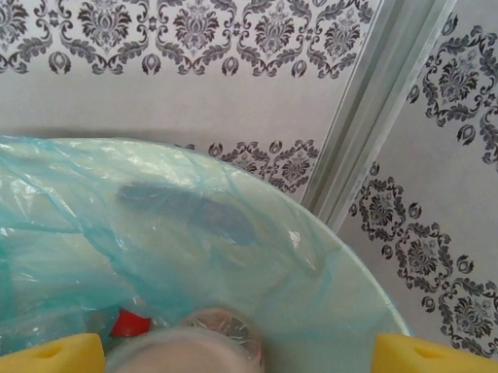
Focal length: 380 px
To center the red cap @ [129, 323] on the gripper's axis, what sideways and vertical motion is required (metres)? 0.075 to the left, then 0.117 down
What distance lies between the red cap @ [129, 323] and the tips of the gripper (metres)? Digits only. 0.195
